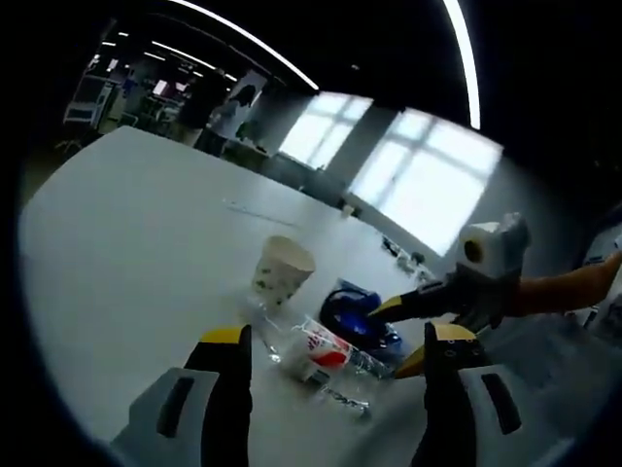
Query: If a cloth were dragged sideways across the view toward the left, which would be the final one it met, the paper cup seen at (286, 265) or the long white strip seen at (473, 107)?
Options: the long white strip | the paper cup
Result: the paper cup
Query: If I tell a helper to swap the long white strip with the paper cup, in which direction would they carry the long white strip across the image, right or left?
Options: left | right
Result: left
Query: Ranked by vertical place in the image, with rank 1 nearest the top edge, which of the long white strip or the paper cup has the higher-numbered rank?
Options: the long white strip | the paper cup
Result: the paper cup
